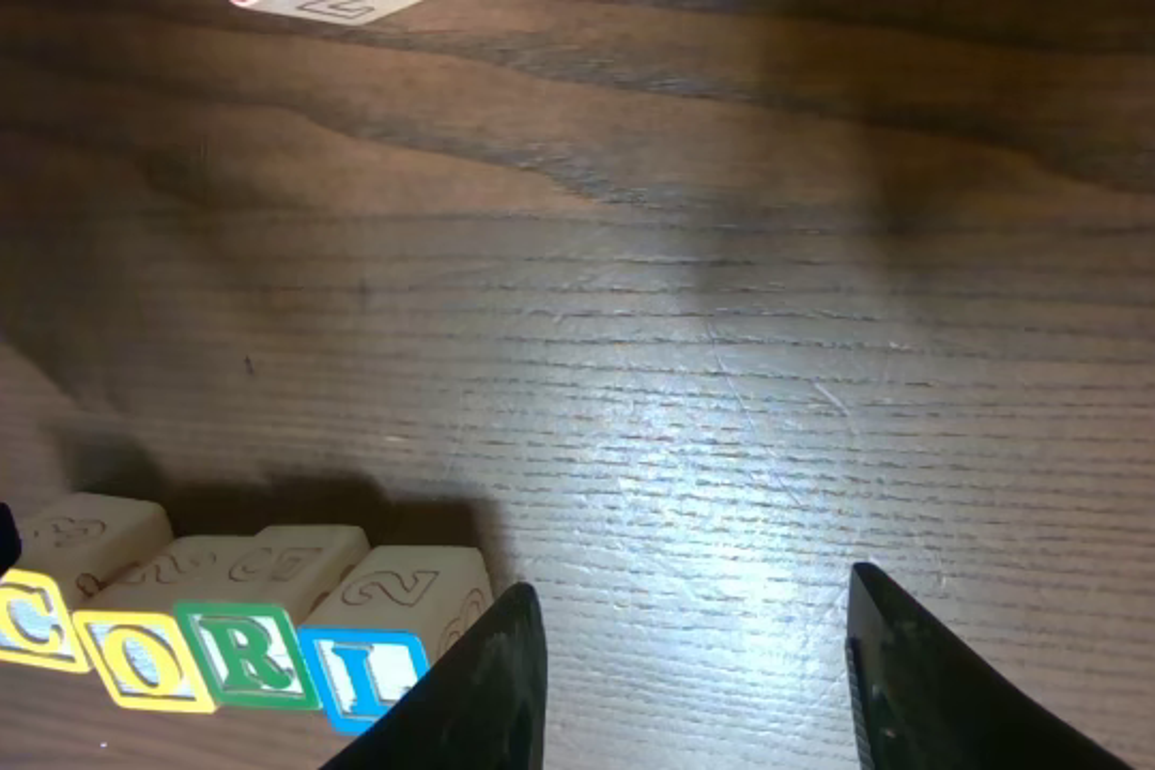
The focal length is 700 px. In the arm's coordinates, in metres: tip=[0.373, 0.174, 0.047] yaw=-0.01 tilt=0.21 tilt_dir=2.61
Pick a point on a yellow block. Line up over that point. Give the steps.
Yellow block: pixel (37, 642)
Where the gripper would land: (724, 461)
Gap right in the image ≈ -0.162 m
Gap up in the image ≈ -0.050 m
Image right, in the arm's axes = (cos(yaw), sin(yaw)) = (cos(-0.01), sin(-0.01)) = (1.000, -0.010)
Image up, in the arm's axes = (-sin(yaw), cos(yaw)) = (0.010, 1.000)
Move = gap right × image right + gap up × image up = -0.162 × (1.000, -0.010) + (-0.050) × (0.010, 1.000) = (-0.163, -0.048) m
Target = tip + move = (0.373, 0.174) + (-0.163, -0.048) = (0.210, 0.126) m
Distance to move = √((-0.163)² + (-0.048)²) = 0.170 m
Already lined up (within 0.02 m)? 0.170 ≥ 0.02, so no
